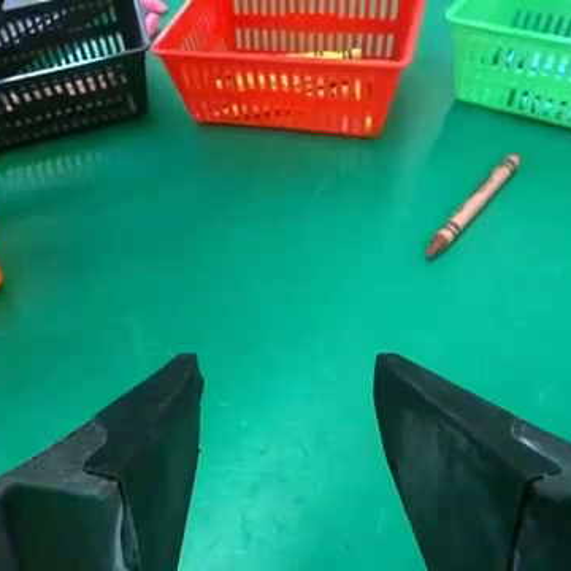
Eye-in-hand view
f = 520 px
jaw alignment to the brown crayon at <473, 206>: right by 11.1 cm, up by 0.5 cm
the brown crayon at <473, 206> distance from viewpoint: 26.6 cm
